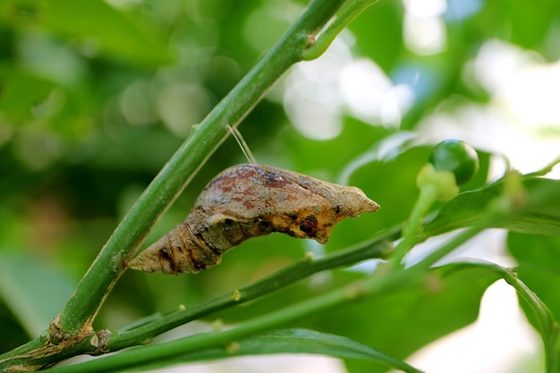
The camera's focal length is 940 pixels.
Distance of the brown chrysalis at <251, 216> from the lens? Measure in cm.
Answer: 11.8 cm
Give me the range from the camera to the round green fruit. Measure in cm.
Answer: 10.7 cm
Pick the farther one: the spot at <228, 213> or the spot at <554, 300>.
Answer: the spot at <554, 300>
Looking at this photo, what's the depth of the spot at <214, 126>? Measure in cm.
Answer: 11.5 cm
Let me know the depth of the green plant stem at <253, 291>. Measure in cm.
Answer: 12.2 cm
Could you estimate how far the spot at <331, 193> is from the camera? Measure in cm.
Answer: 12.0 cm
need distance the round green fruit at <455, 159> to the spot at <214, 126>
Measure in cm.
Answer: 3.0 cm
